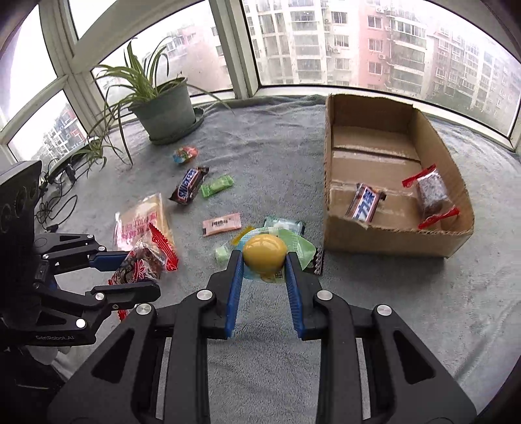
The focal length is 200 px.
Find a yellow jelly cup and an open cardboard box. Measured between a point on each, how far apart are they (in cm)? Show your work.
Yellow jelly cup: pixel (264, 254), depth ≈ 11.4 cm
Open cardboard box: pixel (391, 241), depth ≈ 14.8 cm
Gap across the image ≈ 11.2 cm
Depth gap = 14.8 - 11.4 = 3.4 cm
Total distance = sqrt(gap across the image^2 + depth gap^2) = sqrt(11.2^2 + 3.4^2) = 11.7 cm
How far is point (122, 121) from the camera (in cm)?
62.5
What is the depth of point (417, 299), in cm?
14.1
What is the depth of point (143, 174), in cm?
35.4
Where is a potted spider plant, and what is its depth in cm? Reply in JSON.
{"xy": [163, 108], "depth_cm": 34.2}
